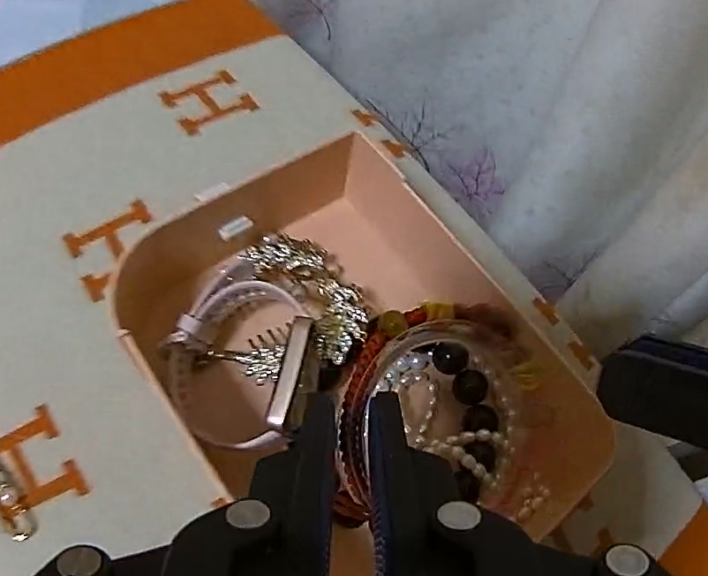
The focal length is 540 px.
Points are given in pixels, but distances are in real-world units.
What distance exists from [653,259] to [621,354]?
0.432 feet

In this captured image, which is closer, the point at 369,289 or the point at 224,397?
the point at 224,397

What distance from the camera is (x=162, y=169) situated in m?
0.27

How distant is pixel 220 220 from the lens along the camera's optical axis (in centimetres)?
22.2

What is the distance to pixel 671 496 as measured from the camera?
0.722ft

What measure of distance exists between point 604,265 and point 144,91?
0.934 feet

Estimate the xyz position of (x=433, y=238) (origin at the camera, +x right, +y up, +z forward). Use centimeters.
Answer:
(3.3, 2.1, 22.8)

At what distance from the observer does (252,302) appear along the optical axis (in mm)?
238

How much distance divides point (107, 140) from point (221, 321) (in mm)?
142

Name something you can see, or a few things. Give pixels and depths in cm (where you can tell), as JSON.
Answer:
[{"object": "red braided cord bracelet", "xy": [359, 382]}, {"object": "pink box", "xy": [372, 187], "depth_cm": 24.7}]

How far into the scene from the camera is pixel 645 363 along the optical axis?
124 millimetres

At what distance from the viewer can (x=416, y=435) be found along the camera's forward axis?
0.697 feet

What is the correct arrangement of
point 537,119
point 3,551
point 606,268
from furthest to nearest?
point 537,119
point 606,268
point 3,551

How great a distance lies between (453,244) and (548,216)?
0.14m

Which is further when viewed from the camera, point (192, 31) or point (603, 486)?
point (192, 31)

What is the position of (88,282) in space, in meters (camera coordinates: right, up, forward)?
(-0.125, 0.002, 0.235)

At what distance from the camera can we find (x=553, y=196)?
1.025 feet

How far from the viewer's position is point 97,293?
23.3 centimetres
